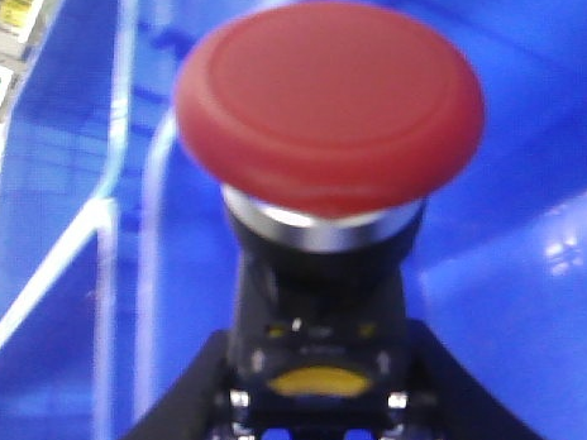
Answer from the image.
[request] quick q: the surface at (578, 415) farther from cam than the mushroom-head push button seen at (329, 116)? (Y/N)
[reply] Y.
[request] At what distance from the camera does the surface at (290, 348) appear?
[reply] 9.1 centimetres.
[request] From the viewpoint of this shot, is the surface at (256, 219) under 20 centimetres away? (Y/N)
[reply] Y.
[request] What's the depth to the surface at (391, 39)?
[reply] 7.6 centimetres.
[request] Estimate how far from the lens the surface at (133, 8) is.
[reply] 40.4 centimetres.
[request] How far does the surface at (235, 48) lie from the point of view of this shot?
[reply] 7.6 centimetres.
